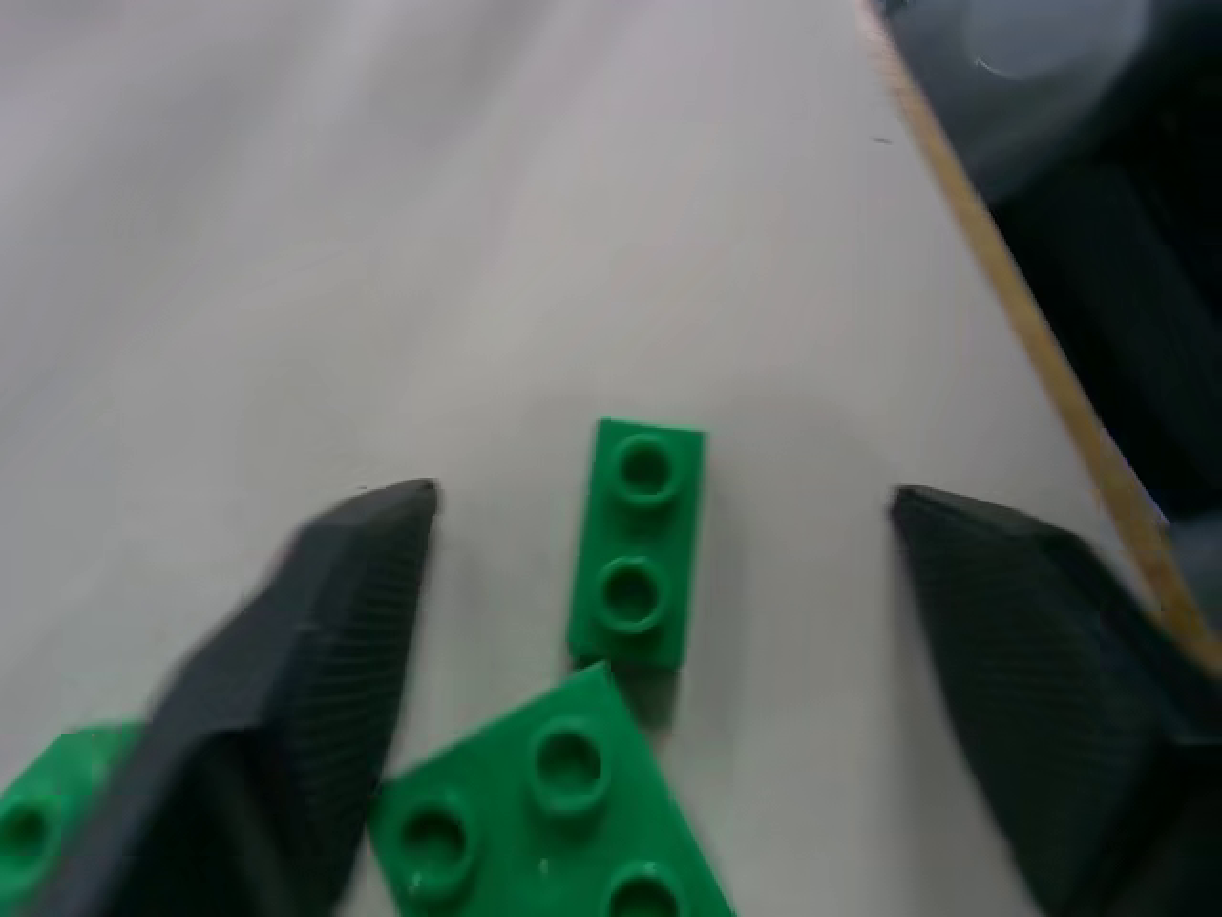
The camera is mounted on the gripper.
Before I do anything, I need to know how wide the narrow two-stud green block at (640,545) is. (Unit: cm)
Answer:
1.4 cm
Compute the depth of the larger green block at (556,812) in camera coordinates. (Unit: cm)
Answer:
7.8 cm
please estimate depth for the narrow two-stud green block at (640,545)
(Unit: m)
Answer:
0.097 m
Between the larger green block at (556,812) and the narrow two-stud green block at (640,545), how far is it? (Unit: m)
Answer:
0.034 m
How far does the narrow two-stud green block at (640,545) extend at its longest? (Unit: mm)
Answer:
31 mm
